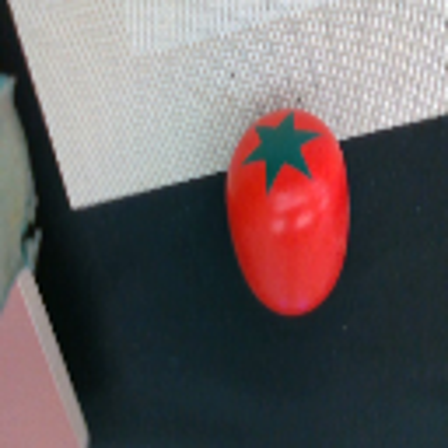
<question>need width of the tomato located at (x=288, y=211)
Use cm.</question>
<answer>Around 4.7 cm.</answer>
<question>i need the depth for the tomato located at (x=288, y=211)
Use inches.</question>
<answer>Around 6.4 in.</answer>
